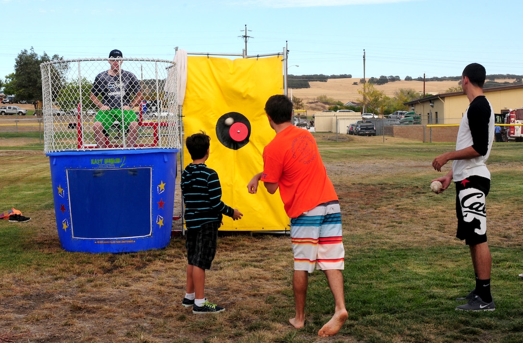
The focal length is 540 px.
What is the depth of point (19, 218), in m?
9.406
